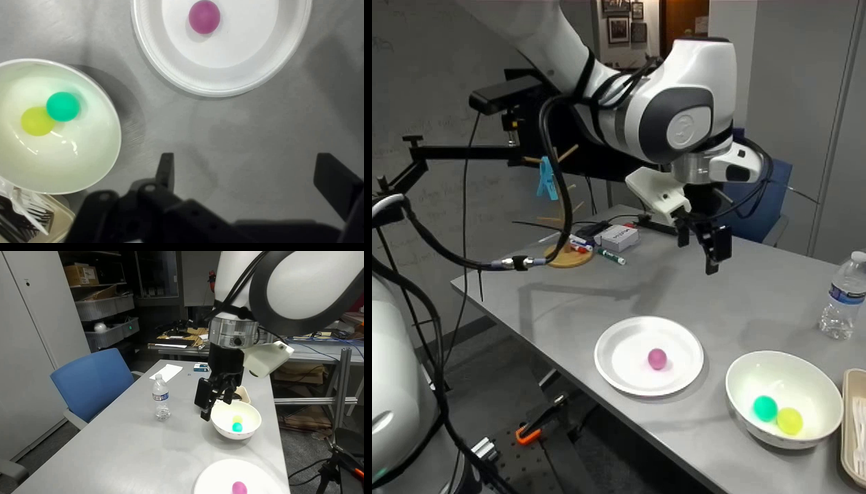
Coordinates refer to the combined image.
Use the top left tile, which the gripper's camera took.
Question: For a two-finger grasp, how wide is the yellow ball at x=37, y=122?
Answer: I'd estimate 3.5 centimeters.

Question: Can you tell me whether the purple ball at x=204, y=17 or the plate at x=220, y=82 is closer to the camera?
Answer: Looks like the purple ball.

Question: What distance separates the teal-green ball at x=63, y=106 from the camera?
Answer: About 33.6 centimeters.

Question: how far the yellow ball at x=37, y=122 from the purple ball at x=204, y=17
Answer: I get 25.1 centimeters.

